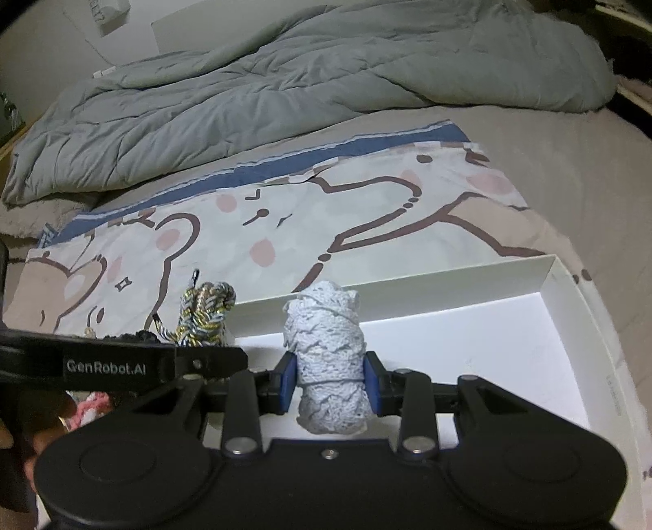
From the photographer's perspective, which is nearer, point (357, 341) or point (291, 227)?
point (357, 341)

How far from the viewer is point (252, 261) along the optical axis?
0.346 meters

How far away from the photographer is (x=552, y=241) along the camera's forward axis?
256 millimetres

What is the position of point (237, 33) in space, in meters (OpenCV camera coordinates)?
(-0.319, -0.839, 0.722)

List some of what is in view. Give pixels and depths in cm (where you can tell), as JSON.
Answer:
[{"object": "white box", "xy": [562, 285], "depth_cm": 21.0}, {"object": "lace roll", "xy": [326, 354]}]

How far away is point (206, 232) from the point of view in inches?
15.42

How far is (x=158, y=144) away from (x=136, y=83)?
1.181ft

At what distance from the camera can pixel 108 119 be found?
1.814 ft

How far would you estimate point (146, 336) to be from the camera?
254mm

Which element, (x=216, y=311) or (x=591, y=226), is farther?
(x=591, y=226)

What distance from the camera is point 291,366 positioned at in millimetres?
119

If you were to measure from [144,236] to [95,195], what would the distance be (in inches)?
15.69

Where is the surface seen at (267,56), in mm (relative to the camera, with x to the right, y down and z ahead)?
(-178, -619, 641)

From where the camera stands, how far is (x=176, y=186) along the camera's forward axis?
20.20 inches

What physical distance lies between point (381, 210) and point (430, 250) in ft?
0.286

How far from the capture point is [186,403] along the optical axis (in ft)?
0.232

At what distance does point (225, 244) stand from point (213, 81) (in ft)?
1.912

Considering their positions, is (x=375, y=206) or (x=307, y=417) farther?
(x=375, y=206)
